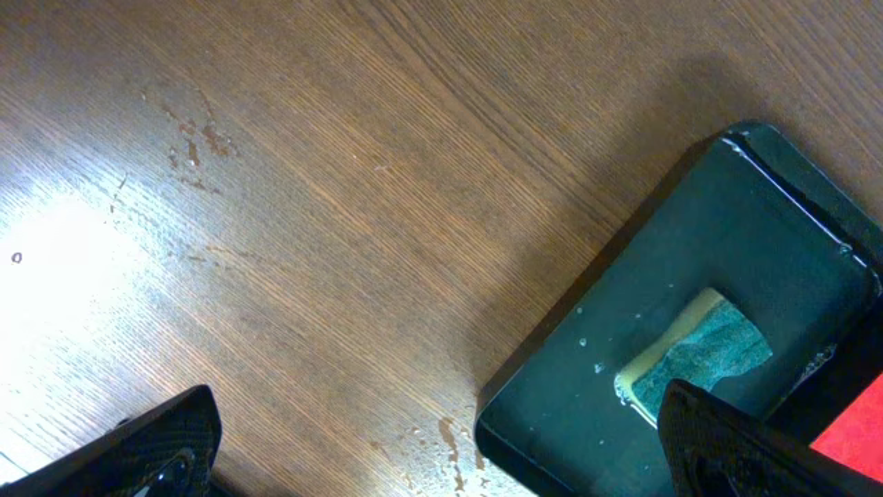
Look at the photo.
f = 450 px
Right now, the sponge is twenty-seven centimetres from the gripper tips.
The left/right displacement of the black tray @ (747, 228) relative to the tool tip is twenty-one centimetres right.
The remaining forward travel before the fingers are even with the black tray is twenty-two centimetres.
